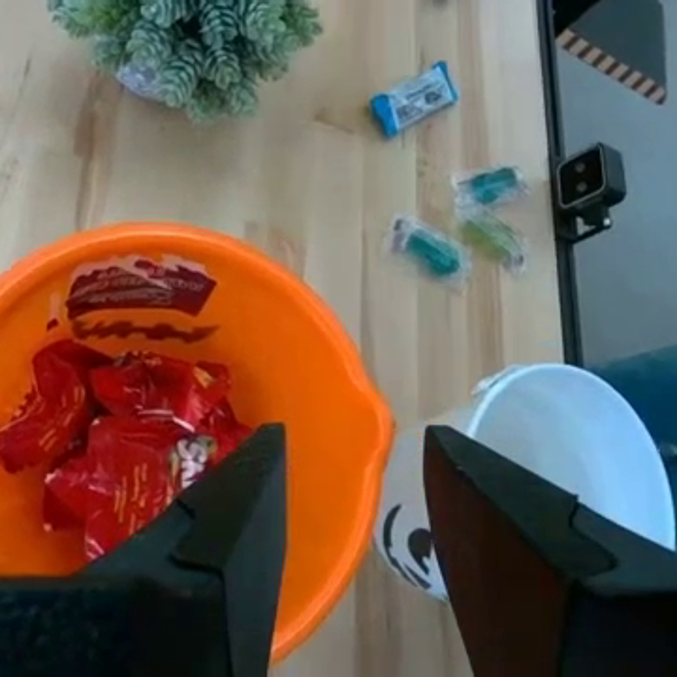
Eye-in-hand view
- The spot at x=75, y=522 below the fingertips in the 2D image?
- yes
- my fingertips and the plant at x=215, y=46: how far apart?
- 26.0 cm
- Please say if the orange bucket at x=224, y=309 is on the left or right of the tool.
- left
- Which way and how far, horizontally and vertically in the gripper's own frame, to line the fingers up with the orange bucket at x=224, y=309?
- left 4.6 cm, down 2.4 cm
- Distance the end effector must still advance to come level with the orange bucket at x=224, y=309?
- 16.6 cm
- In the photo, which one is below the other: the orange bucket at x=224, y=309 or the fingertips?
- the fingertips
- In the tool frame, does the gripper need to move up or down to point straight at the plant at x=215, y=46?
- up
